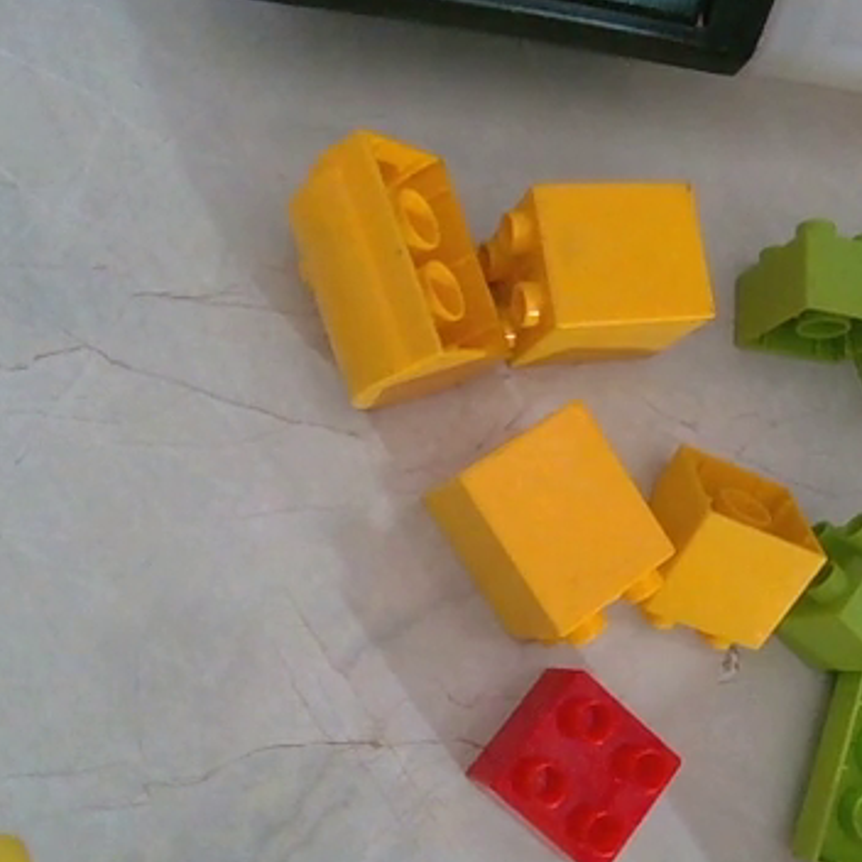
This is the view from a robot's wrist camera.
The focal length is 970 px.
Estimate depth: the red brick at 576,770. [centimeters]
Roughly 19.9 centimeters.

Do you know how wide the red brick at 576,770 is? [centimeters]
Roughly 3.5 centimeters.

